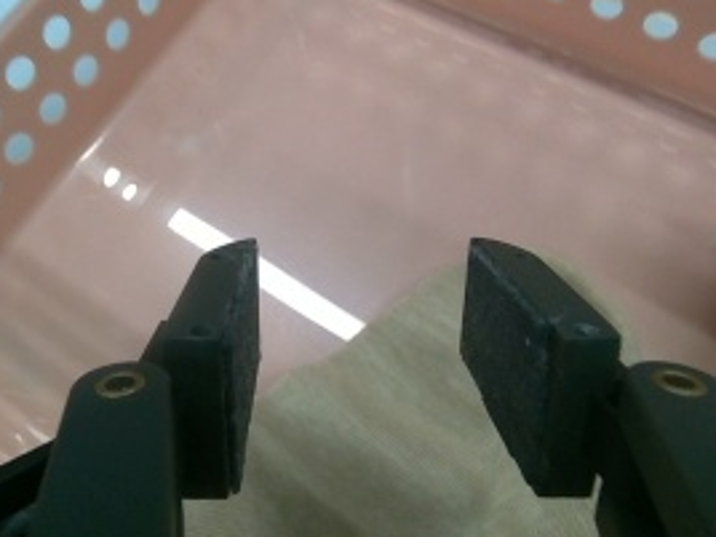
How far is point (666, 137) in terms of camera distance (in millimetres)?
174

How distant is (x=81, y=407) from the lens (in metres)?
0.064

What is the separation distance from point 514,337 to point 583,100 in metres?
0.119

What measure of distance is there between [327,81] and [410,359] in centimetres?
9.1

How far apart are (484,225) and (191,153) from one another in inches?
3.60

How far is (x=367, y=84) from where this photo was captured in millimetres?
183

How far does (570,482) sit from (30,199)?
0.531ft

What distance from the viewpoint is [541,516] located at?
141mm

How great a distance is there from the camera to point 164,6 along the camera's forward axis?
0.584 feet

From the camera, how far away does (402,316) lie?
15.9cm

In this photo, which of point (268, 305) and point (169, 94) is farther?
point (169, 94)

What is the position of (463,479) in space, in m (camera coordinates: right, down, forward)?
(0.025, 0.052, 0.145)

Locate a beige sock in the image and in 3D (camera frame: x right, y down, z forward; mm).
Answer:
[394,484], at (9, 53, 143)

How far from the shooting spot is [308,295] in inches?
6.39

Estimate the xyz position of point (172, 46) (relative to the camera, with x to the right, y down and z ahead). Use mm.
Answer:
(-62, -74, 188)

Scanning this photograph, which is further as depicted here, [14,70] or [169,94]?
[169,94]

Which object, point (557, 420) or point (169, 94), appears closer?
point (557, 420)

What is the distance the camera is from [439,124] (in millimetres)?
178
